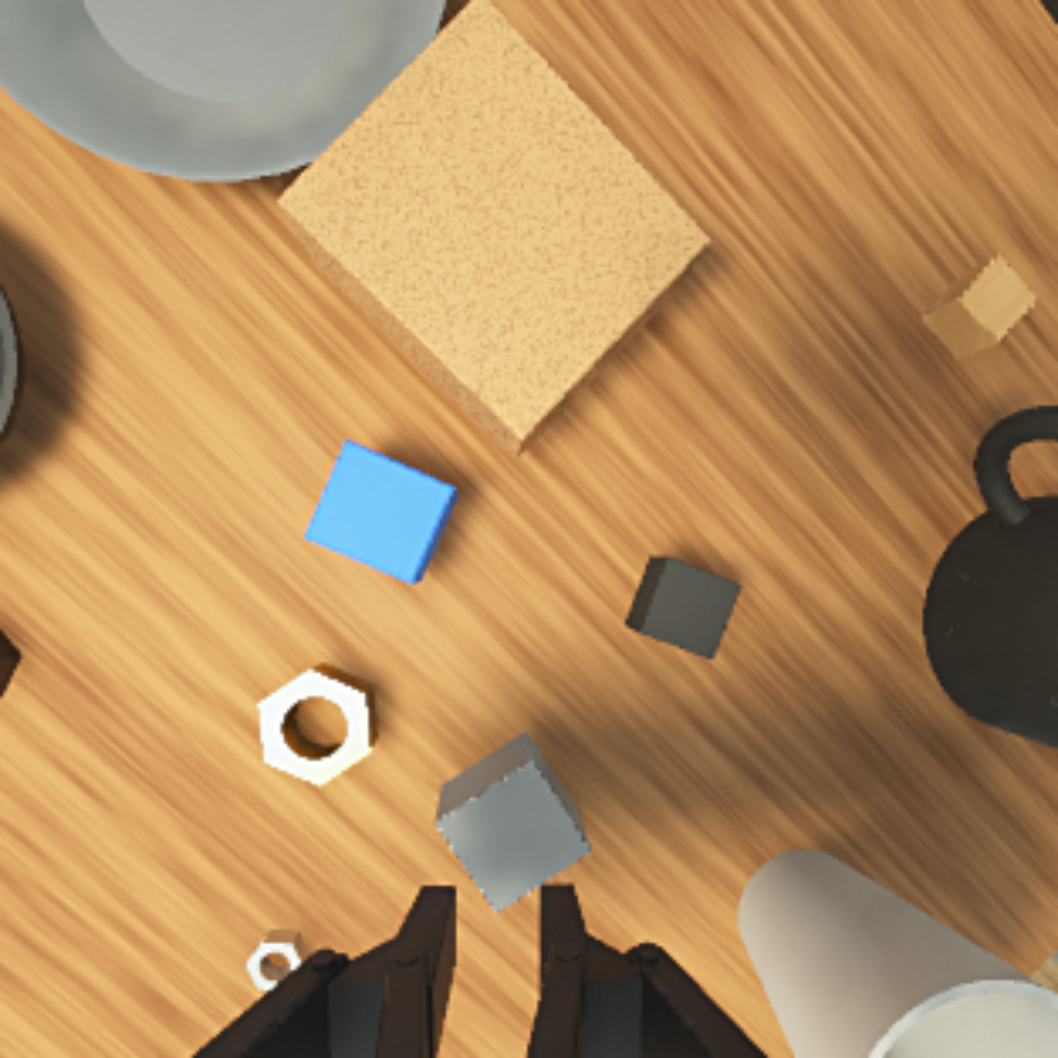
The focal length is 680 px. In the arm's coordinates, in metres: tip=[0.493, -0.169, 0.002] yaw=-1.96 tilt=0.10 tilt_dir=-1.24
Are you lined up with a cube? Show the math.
Cube: pixel (512, 823)
Spot straight below the gripper: (495, 830)
Offset right in the picture ≈ 0.005 m
Offset up in the picture ≈ 0.002 m
Picture right, in the arm's axes = (cos(yaw), sin(yaw)) = (cos(-1.96), sin(-1.96)) = (-0.379, -0.925)
Picture up, in the arm's axes = (-sin(yaw), cos(yaw)) = (0.925, -0.379)
Move = offset right × picture right + offset up × picture up = 0.005 × (-0.379, -0.925) + 0.002 × (0.925, -0.379) = (0.000, -0.005) m
Goal = tip + move = (0.493, -0.169) + (0.000, -0.005) = (0.493, -0.174) m
Length of the move = √(0.000² + (-0.005)²) = 0.005 m
Lined up (within 0.02 m)? 0.005 < 0.02, so yes
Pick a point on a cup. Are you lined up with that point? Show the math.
Cup: pixel (971, 1049)
Spot straight below the gripper: (495, 830)
Offset right in the picture ≈ 0.139 m
Offset up in the picture ≈ -0.062 m
Picture right, in the arm's axes = (cos(yaw), sin(yaw)) = (cos(-1.96), sin(-1.96)) = (-0.379, -0.925)
Picture up, in the arm's axes = (-sin(yaw), cos(yaw)) = (0.925, -0.379)
Move = offset right × picture right + offset up × picture up = 0.139 × (-0.379, -0.925) + (-0.062) × (0.925, -0.379) = (-0.110, -0.105) m
Goal = tip + move = (0.493, -0.169) + (-0.110, -0.105) = (0.383, -0.274) m
Length of the move = √((-0.110)² + (-0.105)²) = 0.152 m
Lined up (within 0.02 m)? 0.152 ≥ 0.02, so no
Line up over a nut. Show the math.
Nut: pixel (299, 745)
Spot straight below the gripper: (495, 830)
Offset right in the picture ≈ -0.063 m
Offset up in the picture ≈ 0.022 m
Picture right, in the arm's axes = (cos(yaw), sin(yaw)) = (cos(-1.96), sin(-1.96)) = (-0.379, -0.925)
Picture up, in the arm's axes = (-sin(yaw), cos(yaw)) = (0.925, -0.379)
Move = offset right × picture right + offset up × picture up = -0.063 × (-0.379, -0.925) + 0.022 × (0.925, -0.379) = (0.044, 0.050) m
Goal = tip + move = (0.493, -0.169) + (0.044, 0.050) = (0.537, -0.119) m
Length of the move = √(0.044² + 0.050²) = 0.067 m
Lined up to begin with (within 0.02 m)? 0.067 ≥ 0.02, so no
